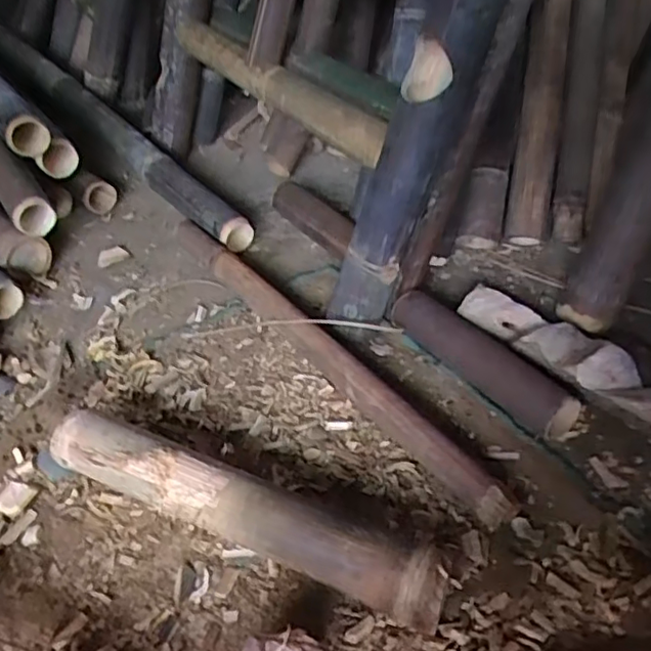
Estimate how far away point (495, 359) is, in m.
0.726
